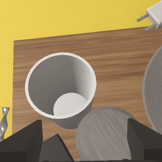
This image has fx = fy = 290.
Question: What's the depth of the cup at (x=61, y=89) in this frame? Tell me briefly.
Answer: Close to 0.363 m.

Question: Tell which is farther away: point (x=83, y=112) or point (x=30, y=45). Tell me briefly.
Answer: Point (x=30, y=45) is the farther one.

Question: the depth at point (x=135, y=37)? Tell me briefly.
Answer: About 0.405 m from the camera.

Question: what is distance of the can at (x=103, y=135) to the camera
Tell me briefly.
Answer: Depth: 0.219 m.

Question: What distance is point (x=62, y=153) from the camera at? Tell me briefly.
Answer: Somewhere near 0.310 m.

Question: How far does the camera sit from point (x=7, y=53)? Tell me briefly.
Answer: The camera is 0.416 m from point (x=7, y=53).

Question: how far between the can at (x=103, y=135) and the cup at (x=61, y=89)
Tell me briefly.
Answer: Roughly 0.153 m.

